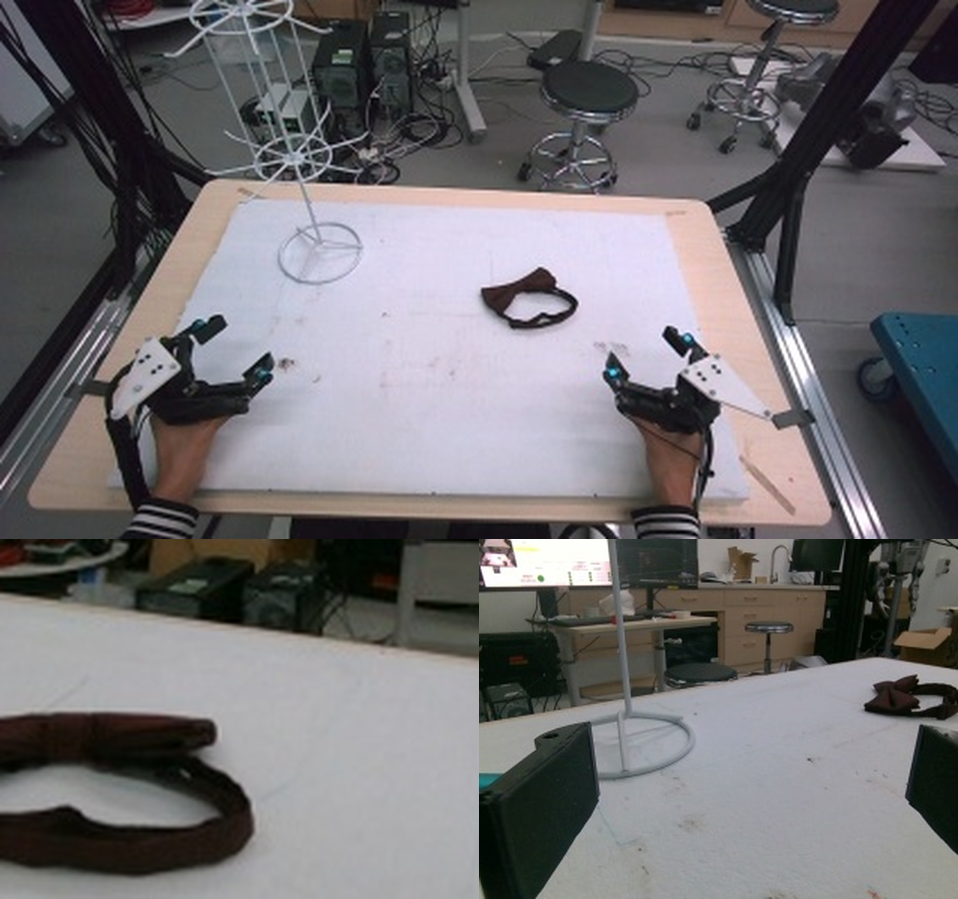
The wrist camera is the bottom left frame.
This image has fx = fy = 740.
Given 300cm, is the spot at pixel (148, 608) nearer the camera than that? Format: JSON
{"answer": true}

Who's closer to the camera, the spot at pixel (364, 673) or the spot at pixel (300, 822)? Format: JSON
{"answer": "spot at pixel (300, 822)"}

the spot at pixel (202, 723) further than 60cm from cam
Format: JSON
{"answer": false}

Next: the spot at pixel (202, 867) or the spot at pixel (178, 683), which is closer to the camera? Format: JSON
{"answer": "spot at pixel (202, 867)"}

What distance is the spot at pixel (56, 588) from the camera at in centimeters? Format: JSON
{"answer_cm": 313.2}

